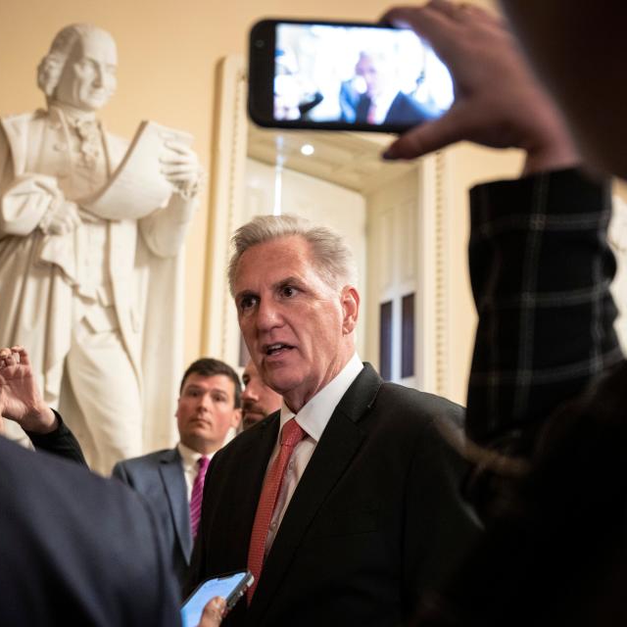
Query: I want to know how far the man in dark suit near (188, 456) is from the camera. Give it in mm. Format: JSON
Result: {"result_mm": 4429}
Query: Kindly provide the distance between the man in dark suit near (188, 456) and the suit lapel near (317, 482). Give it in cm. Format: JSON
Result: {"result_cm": 179.6}
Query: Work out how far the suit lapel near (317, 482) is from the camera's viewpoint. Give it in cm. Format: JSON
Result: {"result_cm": 266.3}
